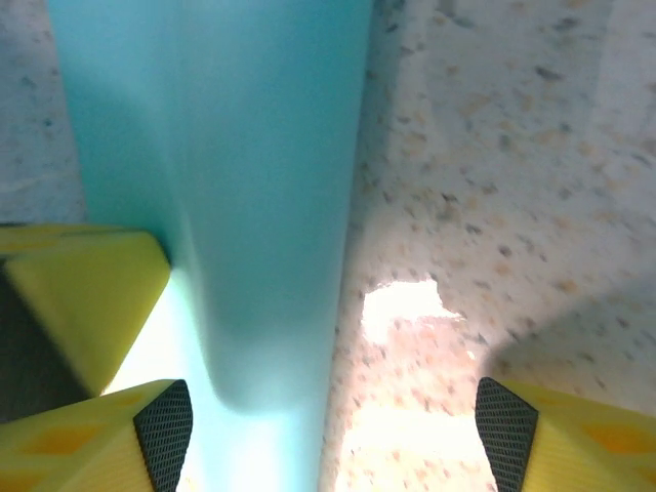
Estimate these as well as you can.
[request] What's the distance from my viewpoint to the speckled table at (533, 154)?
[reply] Roughly 7.4 cm
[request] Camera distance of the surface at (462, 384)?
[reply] Roughly 9.8 cm
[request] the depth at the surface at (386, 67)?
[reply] Roughly 7.6 cm
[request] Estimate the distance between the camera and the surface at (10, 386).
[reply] Roughly 7.7 cm
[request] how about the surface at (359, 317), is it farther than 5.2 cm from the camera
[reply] Yes
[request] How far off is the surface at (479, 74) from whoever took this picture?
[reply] Roughly 7.2 cm
